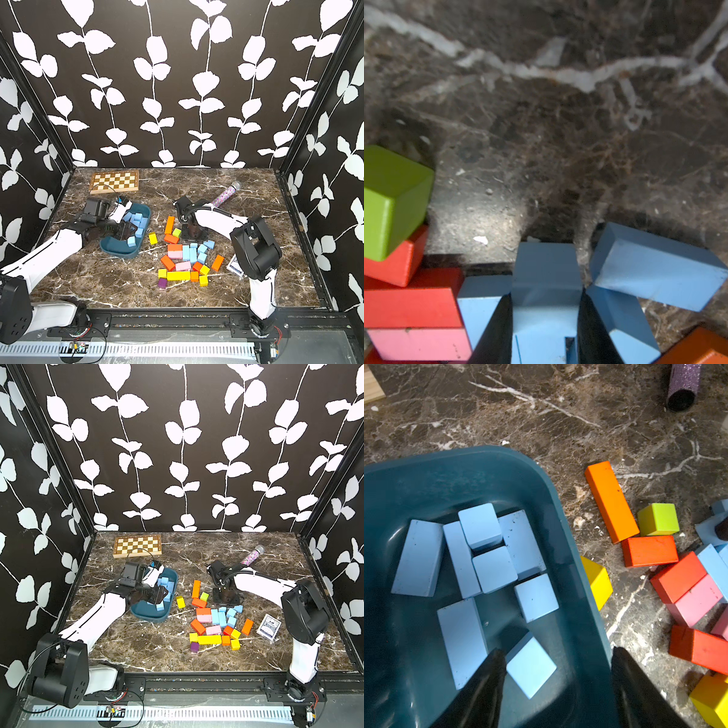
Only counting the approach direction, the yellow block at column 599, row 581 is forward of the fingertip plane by 10 cm.
